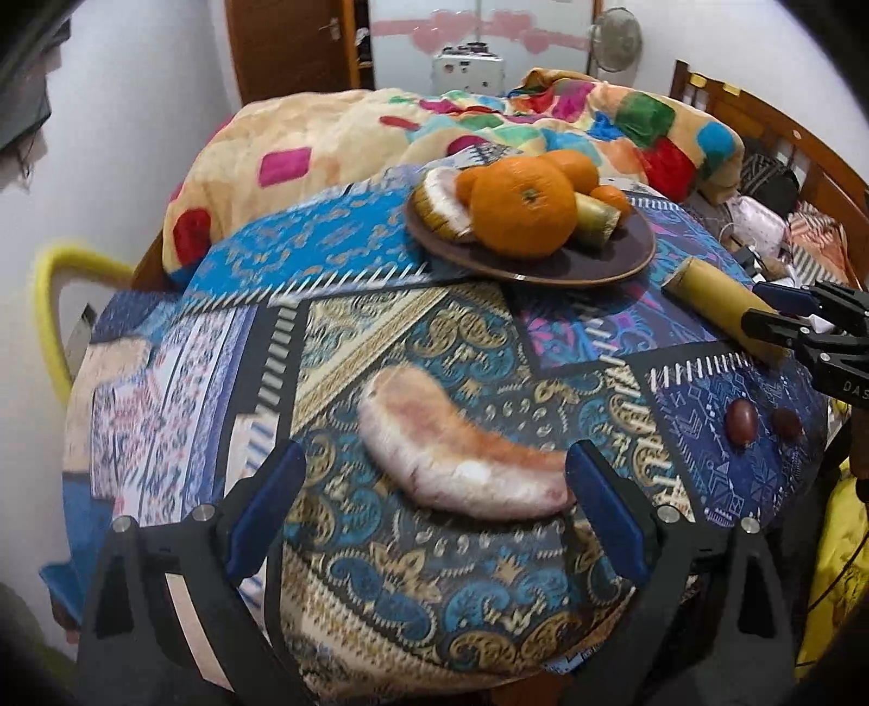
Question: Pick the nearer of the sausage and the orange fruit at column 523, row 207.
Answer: The sausage

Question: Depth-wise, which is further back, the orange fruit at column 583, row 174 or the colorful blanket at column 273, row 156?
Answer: The colorful blanket

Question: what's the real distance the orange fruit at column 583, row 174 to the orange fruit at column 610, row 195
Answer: 0.031 metres

